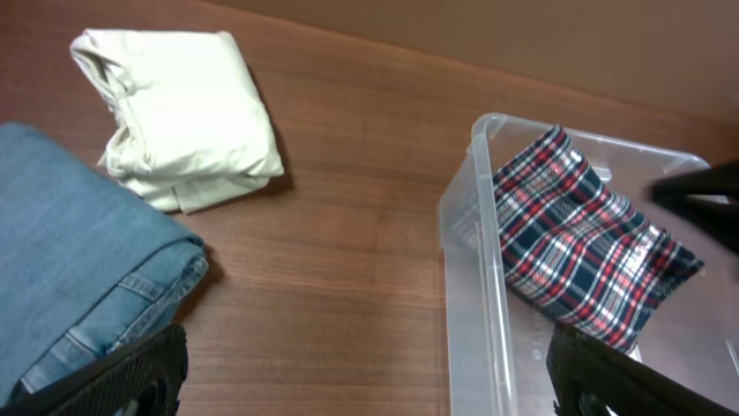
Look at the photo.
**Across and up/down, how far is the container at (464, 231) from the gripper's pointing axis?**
right by 0.088 m, then down by 0.103 m

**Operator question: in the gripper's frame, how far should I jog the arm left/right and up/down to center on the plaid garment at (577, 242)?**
right by 0.211 m, then down by 0.125 m

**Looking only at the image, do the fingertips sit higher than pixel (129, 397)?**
yes

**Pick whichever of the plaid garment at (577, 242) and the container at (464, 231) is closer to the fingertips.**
container

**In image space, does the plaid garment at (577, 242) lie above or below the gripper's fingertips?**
above

